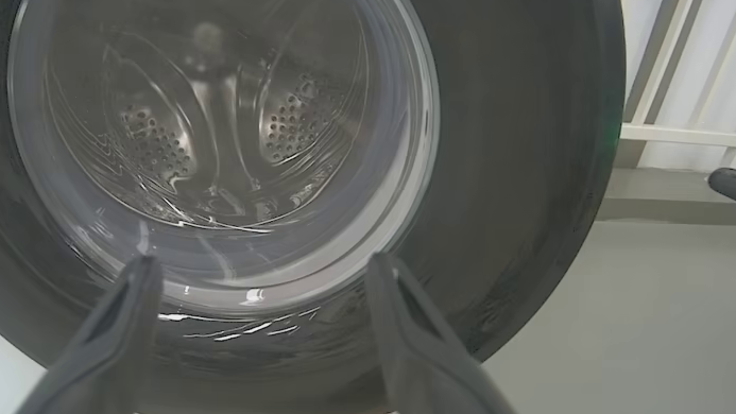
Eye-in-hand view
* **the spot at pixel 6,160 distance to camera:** 34.4 centimeters
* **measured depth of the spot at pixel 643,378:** 95.3 centimeters
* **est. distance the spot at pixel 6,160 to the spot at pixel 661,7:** 166.1 centimeters
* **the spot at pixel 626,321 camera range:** 110.2 centimeters
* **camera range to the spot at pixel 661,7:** 152.8 centimeters
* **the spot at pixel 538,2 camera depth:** 30.7 centimeters
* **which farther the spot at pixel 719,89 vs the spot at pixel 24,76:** The spot at pixel 719,89
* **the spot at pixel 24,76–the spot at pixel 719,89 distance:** 179.6 centimeters
